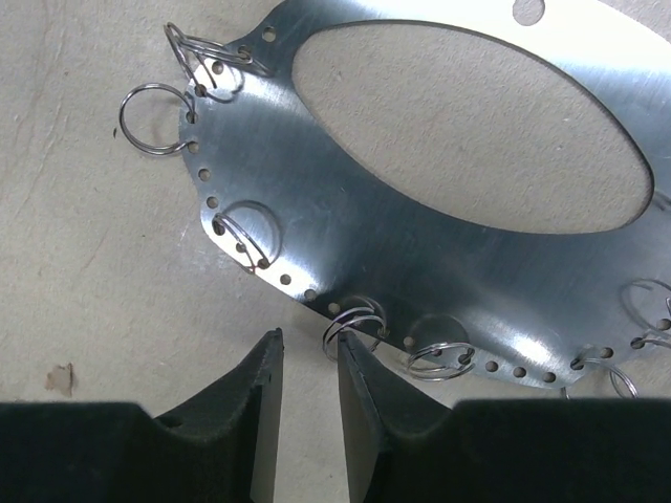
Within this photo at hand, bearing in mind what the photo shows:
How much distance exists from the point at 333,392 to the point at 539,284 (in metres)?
0.082

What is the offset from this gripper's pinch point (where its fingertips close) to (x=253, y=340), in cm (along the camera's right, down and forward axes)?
(-2.3, 0.5, 2.2)

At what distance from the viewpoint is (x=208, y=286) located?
6.54 inches

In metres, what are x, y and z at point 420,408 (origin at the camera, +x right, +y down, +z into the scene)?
(0.016, 0.029, 0.085)

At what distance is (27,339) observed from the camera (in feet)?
0.598

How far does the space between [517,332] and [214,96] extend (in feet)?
0.420

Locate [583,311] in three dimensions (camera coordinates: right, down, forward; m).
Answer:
(0.081, 0.020, 0.151)

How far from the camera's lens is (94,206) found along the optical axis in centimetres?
16.4

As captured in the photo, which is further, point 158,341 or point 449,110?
point 158,341

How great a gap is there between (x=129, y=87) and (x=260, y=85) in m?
0.046

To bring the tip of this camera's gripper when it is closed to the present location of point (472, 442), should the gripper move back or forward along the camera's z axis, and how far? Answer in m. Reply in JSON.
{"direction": "back", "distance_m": 0.112}

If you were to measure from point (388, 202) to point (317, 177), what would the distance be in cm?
2.5

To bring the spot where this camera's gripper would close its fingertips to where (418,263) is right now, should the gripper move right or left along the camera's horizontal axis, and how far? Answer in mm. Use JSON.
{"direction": "right", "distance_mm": 36}

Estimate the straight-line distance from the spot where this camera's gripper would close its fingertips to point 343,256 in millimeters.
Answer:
30

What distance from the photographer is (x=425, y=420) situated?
3.07 inches

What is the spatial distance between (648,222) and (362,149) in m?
0.090

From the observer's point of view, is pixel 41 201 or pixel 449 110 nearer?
pixel 449 110

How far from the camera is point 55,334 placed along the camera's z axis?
0.180 meters

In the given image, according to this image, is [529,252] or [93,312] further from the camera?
[93,312]

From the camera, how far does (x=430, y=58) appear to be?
0.139 meters

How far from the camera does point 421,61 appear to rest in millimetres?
139

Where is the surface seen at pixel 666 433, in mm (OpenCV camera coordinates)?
(24, 13, 33)

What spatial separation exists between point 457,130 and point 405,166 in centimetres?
1.9

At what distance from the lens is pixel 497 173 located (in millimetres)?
144

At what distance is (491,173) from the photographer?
14.5cm
